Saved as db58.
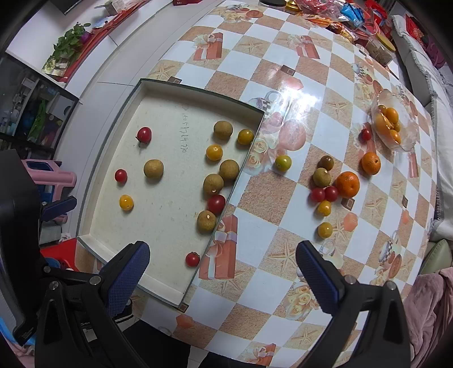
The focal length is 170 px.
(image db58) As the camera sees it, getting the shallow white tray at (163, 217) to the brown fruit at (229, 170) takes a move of 9 centimeters right, 6 centimeters up and 2 centimeters back.
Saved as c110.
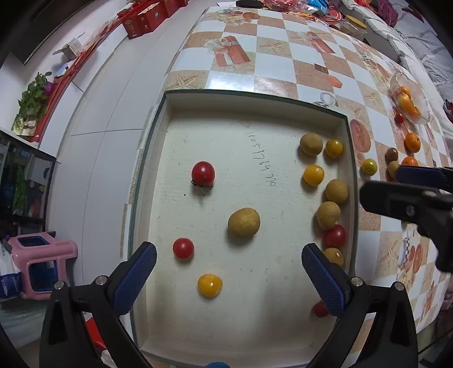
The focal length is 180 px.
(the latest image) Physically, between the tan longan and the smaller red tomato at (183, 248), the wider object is the tan longan.
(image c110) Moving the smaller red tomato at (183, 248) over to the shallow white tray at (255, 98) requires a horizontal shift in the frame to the right.
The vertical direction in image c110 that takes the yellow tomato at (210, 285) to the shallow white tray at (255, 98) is up.
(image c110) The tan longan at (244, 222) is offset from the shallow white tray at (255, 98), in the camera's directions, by 2 centimeters left, 12 centimeters down and 2 centimeters back.
